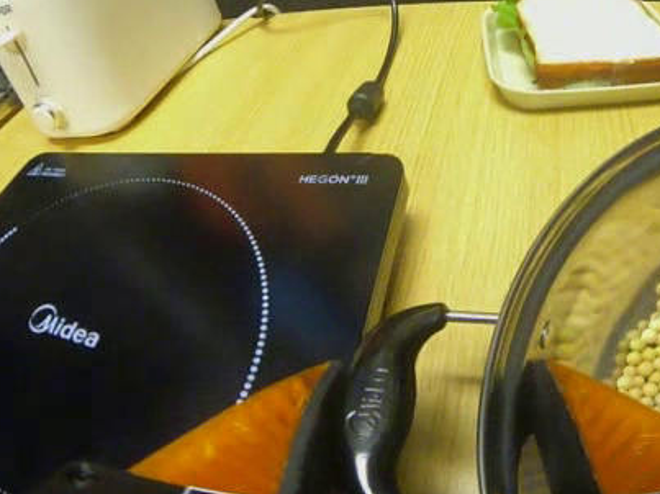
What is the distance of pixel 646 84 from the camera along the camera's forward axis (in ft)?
0.86

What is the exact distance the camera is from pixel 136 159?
11.17 inches

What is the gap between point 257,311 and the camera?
0.20 m

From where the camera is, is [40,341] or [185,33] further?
[185,33]

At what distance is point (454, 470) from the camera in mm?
184

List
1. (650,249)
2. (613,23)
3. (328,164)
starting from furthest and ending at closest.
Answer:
(613,23)
(328,164)
(650,249)

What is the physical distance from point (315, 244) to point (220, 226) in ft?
0.16

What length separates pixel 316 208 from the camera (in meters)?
0.23

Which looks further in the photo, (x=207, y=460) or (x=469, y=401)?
(x=469, y=401)

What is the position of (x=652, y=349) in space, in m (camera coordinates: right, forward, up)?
(0.121, 0.173, -0.052)

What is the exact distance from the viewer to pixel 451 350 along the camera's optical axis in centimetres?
21.9

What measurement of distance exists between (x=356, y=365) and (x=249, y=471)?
2.19 inches

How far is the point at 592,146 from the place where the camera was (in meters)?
0.27

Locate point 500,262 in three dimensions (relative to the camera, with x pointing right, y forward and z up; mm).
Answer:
(79, 238, -10)

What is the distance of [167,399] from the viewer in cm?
17.8

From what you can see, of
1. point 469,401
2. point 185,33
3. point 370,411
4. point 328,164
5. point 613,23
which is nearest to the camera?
point 370,411

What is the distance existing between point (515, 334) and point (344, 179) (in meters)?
0.12

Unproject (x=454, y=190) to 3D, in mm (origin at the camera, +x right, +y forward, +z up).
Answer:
(67, 276, 34)

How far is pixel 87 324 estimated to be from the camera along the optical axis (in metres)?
0.21

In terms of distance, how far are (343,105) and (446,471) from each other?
0.916 ft

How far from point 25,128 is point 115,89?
169mm

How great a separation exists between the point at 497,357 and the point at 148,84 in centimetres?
39.3

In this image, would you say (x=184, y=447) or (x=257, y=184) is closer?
(x=184, y=447)
